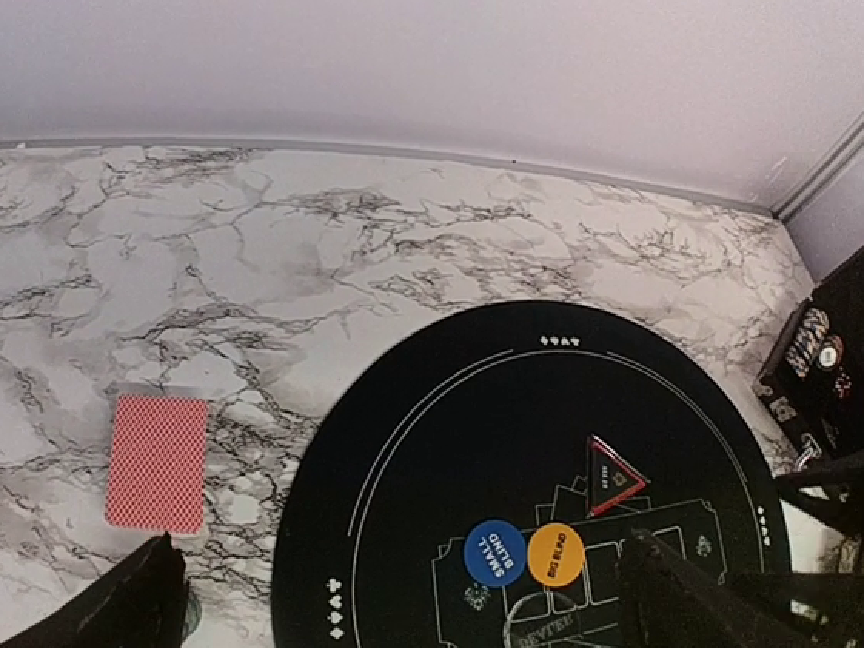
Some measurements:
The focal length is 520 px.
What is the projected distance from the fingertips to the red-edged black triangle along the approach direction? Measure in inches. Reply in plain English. It's 8.7 in.
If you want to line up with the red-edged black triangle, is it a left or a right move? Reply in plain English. From what I can see, right.
